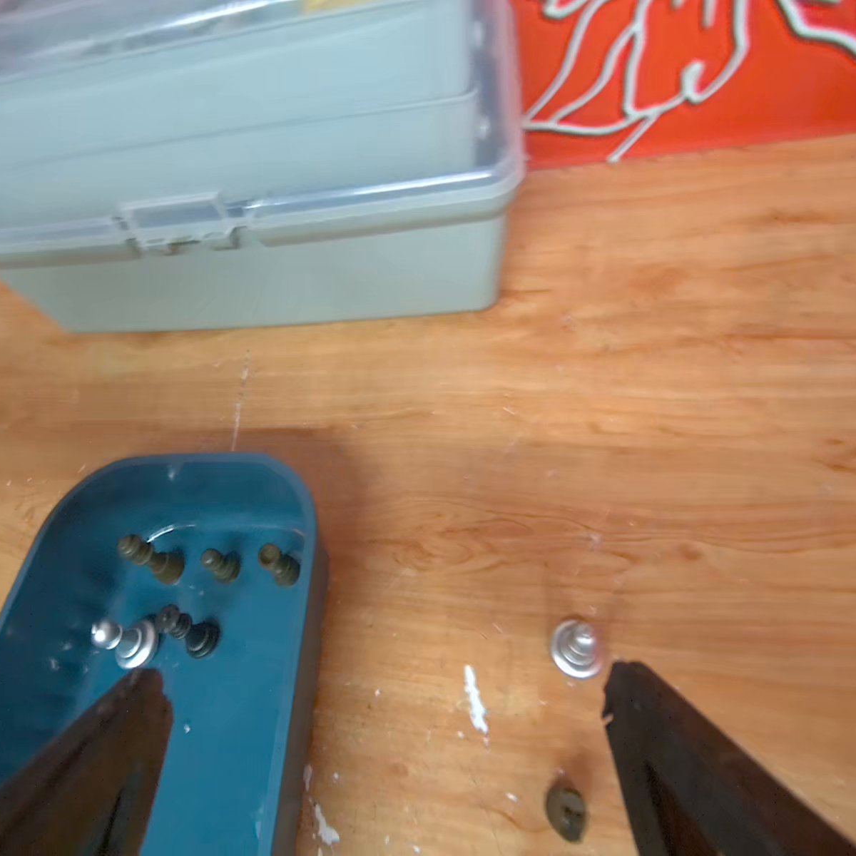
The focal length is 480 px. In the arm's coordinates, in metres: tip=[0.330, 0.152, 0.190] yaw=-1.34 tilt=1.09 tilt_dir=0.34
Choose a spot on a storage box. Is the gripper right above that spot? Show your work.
Storage box: pixel (188, 165)
Spot straight below the gripper: (459, 744)
Offset right in the image ≈ -0.137 m
Offset up in the image ≈ 0.281 m
Image right, in the arm's axes = (cos(yaw), sin(yaw)) = (cos(-1.34), sin(-1.34)) = (0.229, -0.973)
Image up, in the arm's axes = (-sin(yaw), cos(yaw)) = (0.973, 0.229)
Move = offset right × image right + offset up × image up = -0.137 × (0.229, -0.973) + 0.281 × (0.973, 0.229) = (0.242, 0.198) m
Goal = tip + move = (0.330, 0.152) + (0.242, 0.198) = (0.572, 0.350) m
Length of the move = √(0.242² + 0.198²) = 0.313 m
Lined up (within 0.02 m)? 0.313 ≥ 0.02, so no
